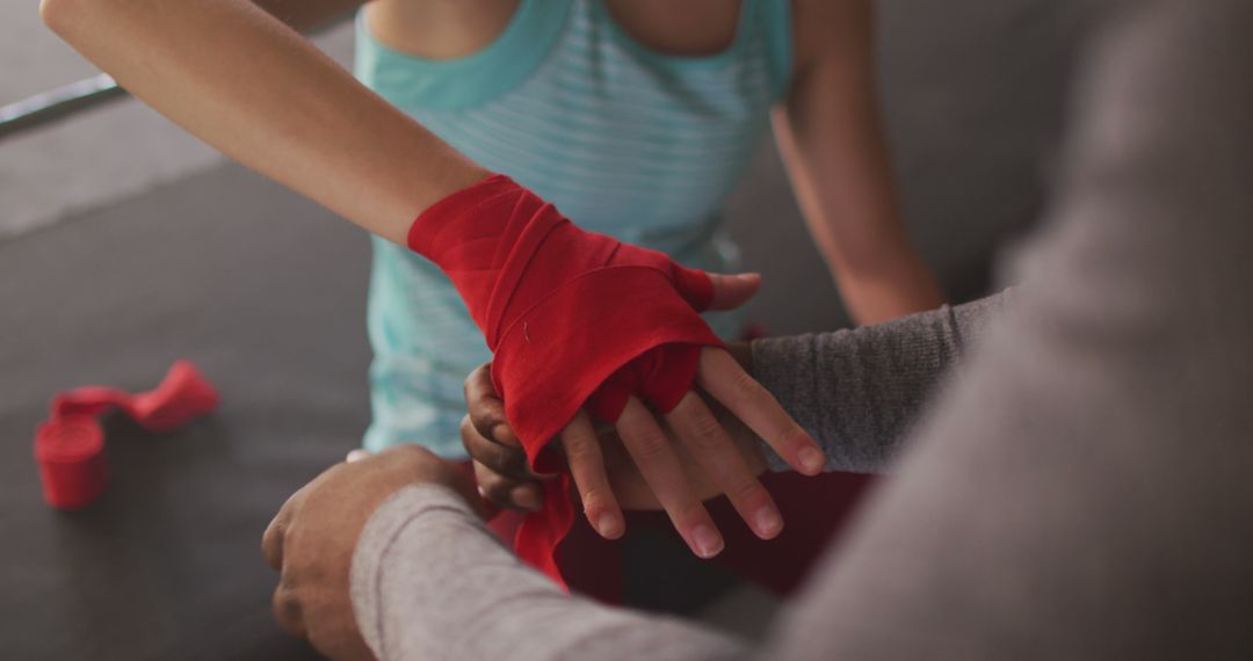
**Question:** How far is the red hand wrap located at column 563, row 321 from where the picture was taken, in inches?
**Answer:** The depth is 28.6 in.

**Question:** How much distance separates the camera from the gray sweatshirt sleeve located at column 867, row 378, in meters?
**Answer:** The camera is 0.776 m from the gray sweatshirt sleeve located at column 867, row 378.

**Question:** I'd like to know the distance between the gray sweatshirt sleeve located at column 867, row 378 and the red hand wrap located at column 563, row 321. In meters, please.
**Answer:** approx 0.148 m

